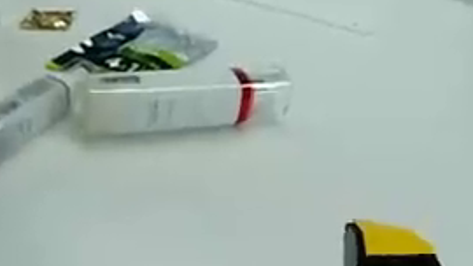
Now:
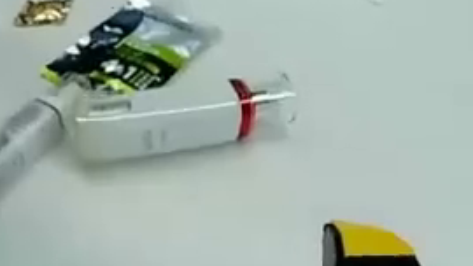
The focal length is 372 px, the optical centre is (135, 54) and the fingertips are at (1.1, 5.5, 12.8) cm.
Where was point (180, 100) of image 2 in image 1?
[185, 80]
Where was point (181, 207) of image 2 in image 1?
[184, 177]
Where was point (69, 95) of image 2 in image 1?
[76, 78]
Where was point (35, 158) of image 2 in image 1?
[41, 128]
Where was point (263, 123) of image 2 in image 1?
[260, 111]
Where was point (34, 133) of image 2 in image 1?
[43, 102]
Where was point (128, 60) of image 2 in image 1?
[131, 58]
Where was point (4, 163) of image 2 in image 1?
[12, 125]
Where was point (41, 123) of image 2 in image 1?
[50, 94]
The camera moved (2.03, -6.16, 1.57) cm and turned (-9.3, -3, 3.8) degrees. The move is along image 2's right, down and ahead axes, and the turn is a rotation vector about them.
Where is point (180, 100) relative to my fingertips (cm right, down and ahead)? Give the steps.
Match in image 1: (185, 80)
Lens distortion: small
With the camera's turn undone = (185, 80) rotated by (9.3, 3, -3.8) degrees = (205, 15)
Shift in y = 15 − 100 = -85 px
Pixels from centre = 15 − 54 = -39 px
Depth = (focal length × move down − pixels from centre × move ahead) / shift = (372 × (-6.16) − (-39) × 1.57) / (-85) = (-2291.52 − (-61.23)) / (-85) = -2230.29 / (-85) = 26.2 cm
Right of the camera = (x − centre x) × depth / focal length = (180 − 135) × 26.2 / 372 = 3.2 cm
Down from the camera = (y − centre y) × depth / focal length = (100 − 54) × 26.2 / 372 = 3.2 cm
From the fingertips = (right, down, depth) − fingertips = (3.2, 3.2, 26.2) − (1.1, 5.5, 12.8) = (2.1, -2.3, 13.4) cm
Would the fingertips close on that exact spot? no
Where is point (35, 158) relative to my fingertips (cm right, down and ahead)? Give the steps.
Match in image 1: (41, 128)
Lens distortion: small
With the camera's turn undone = (41, 128) rotated by (9.3, 3, -3.8) degrees = (66, 71)
Shift in y = 71 − 158 = -87 px
Pixels from centre = 71 − 54 = 17 px
Depth = (focal length × move down − pixels from centre × move ahead) / shift = (372 × (-6.16) − 17 × 1.57) / (-87) = (-2291.52 − 26.69) / (-87) = -2318.21 / (-87) = 26.6 cm
Right of the camera ≈ -7.6 cm
Down from the camera ≈ 7.9 cm
From the fingertips = (right, down, depth) − fingertips = (-7.6, 7.9, 26.6) − (1.1, 5.5, 12.8) = (-8.7, 2.4, 13.8) cm
Would the fingertips close on that exact spot? no
